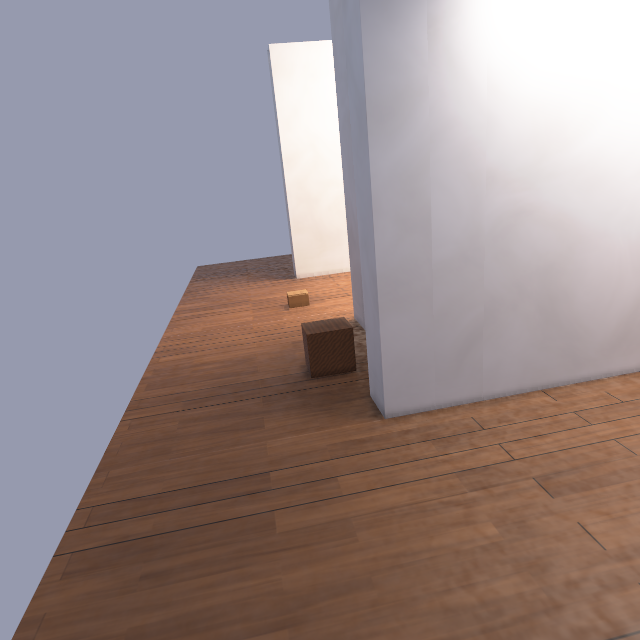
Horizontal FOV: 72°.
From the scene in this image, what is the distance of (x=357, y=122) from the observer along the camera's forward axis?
1443mm

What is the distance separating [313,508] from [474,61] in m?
1.424

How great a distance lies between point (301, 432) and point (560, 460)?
85.6 centimetres

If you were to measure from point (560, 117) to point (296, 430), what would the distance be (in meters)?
1.411

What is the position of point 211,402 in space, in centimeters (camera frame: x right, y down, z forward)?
(-47.8, 36.4, 194.4)

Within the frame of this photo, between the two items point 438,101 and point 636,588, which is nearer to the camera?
point 636,588

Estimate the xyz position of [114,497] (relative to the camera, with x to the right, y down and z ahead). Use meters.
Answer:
(-0.650, 0.561, 1.393)

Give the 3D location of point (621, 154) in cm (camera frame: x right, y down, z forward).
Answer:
(104.5, -57.3, 152.7)

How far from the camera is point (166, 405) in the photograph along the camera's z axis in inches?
77.15

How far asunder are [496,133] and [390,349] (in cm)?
79.5

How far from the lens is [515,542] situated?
3.538ft

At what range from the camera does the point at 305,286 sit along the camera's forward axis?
3.842 metres

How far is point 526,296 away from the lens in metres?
1.623

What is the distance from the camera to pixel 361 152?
57.06 inches

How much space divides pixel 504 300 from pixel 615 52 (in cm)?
86.0

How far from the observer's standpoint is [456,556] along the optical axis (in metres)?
1.057

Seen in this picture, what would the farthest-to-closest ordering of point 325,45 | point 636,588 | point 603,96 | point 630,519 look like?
point 325,45, point 603,96, point 630,519, point 636,588

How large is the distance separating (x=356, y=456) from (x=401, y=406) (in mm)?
299

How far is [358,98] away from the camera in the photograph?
54.85 inches

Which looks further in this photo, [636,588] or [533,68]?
[533,68]

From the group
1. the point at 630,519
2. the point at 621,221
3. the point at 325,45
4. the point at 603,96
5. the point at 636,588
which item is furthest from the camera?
the point at 325,45

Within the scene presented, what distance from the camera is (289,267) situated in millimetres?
4747

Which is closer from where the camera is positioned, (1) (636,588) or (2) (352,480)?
(1) (636,588)
